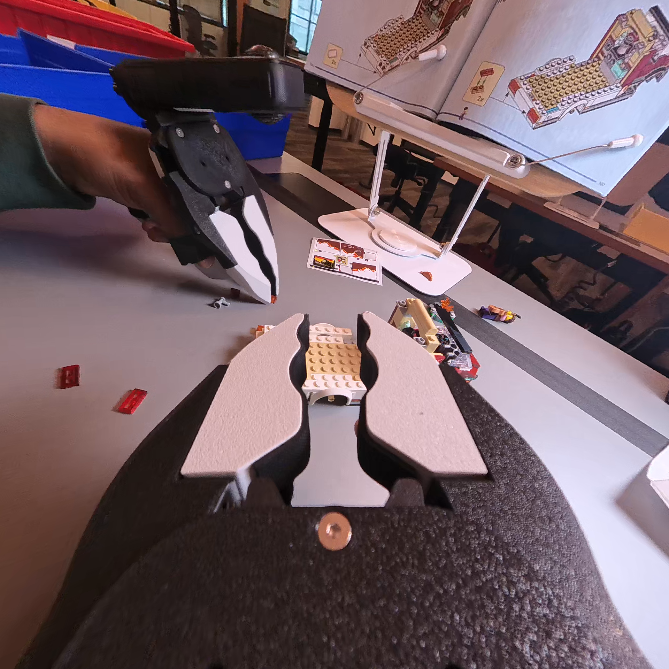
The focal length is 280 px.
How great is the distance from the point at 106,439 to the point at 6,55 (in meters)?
0.602

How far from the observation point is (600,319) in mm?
1501

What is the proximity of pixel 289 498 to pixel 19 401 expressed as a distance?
167 mm

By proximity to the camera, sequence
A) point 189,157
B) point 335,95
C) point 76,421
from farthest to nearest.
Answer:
point 335,95
point 189,157
point 76,421

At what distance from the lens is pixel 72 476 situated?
0.146m

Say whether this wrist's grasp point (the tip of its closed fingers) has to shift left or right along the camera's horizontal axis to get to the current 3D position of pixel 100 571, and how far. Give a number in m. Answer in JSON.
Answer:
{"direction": "left", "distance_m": 0.039}

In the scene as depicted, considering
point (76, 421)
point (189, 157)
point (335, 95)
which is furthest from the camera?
point (335, 95)

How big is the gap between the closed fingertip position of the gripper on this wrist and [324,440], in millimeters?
96

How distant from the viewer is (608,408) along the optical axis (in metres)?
0.296

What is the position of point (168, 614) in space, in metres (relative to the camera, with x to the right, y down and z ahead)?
(-0.024, 0.041, 0.041)

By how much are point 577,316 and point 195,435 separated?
2.025 meters

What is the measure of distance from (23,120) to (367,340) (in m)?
0.277

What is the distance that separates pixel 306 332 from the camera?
0.407ft

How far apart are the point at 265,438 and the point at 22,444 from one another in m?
0.173

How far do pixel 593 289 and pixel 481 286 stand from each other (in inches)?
60.67

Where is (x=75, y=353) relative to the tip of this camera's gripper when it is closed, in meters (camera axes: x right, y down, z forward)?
(-0.178, 0.022, 0.049)

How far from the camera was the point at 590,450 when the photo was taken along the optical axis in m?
0.248

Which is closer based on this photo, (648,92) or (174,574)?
(174,574)

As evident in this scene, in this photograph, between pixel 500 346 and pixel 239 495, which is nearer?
pixel 239 495

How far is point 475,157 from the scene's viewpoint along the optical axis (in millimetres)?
291

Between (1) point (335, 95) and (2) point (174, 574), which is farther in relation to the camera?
(1) point (335, 95)

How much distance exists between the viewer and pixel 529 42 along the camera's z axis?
245 mm

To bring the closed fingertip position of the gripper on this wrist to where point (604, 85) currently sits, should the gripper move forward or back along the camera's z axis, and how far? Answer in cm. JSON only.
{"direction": "forward", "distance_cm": 9.4}

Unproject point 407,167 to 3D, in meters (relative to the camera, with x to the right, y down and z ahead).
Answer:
(0.572, -1.303, 2.189)

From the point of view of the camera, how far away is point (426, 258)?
1.432 feet

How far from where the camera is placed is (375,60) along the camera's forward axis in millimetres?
318

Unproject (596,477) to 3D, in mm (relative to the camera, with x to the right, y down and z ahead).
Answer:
(213, 117, 228)
